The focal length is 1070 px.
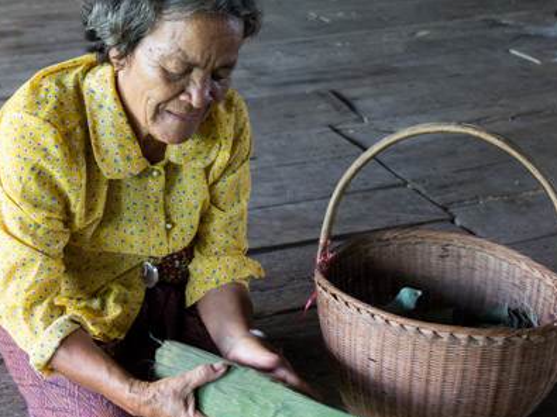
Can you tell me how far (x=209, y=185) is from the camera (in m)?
1.58

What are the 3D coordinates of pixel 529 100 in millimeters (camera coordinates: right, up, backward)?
(698, 300, -2972)

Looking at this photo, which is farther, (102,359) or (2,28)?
(2,28)

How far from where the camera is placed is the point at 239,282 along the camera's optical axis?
1639 millimetres

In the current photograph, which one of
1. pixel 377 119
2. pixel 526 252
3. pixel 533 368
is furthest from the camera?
pixel 377 119

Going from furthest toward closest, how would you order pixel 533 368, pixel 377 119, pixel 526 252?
1. pixel 377 119
2. pixel 526 252
3. pixel 533 368

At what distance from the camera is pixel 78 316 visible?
146 centimetres

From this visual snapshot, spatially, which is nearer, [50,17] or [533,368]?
[533,368]

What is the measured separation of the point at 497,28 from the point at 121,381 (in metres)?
2.59

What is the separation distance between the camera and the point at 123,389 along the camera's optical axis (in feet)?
4.51

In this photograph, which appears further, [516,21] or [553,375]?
[516,21]

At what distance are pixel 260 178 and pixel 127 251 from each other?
0.95 metres

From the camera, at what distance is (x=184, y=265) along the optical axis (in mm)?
1678

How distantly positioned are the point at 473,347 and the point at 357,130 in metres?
1.53

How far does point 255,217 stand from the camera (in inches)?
89.5

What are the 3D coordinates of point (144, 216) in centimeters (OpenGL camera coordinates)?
(-19, -1, -155)

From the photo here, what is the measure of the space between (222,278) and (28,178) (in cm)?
38

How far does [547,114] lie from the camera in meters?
2.87

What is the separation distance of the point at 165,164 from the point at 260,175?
0.98 metres

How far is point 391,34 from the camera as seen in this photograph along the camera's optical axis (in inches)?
141

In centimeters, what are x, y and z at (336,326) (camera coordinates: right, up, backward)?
(8, -15, -139)

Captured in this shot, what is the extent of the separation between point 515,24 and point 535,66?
0.48 meters

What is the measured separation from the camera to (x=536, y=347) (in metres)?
1.29
